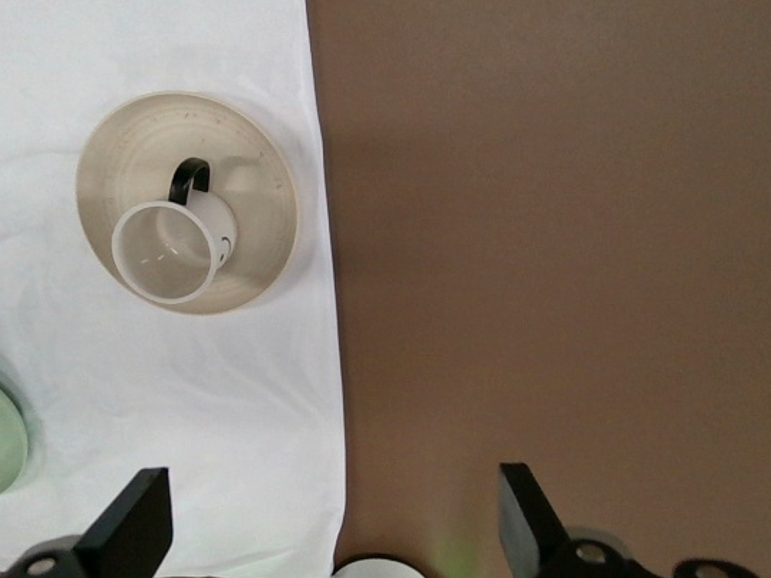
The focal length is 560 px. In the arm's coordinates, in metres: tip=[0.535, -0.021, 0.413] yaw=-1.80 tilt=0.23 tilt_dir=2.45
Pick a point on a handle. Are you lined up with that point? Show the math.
Handle: at (194, 169)
Where the gripper would land: (400, 200)
Gap right in the picture ≈ -0.183 m
Gap up in the picture ≈ 0.040 m
Picture right, in the arm's axes = (cos(yaw), sin(yaw)) = (cos(-1.80), sin(-1.80)) = (-0.227, -0.974)
Picture up, in the arm's axes = (-sin(yaw), cos(yaw)) = (0.974, -0.227)
Move = gap right × picture right + gap up × picture up = -0.183 × (-0.227, -0.974) + 0.040 × (0.974, -0.227) = (0.081, 0.169) m
Goal = tip + move = (0.535, -0.021) + (0.081, 0.169) = (0.616, 0.148) m
Distance to move = √(0.081² + 0.169²) = 0.187 m
Lined up (within 0.02 m)? 0.187 ≥ 0.02, so no
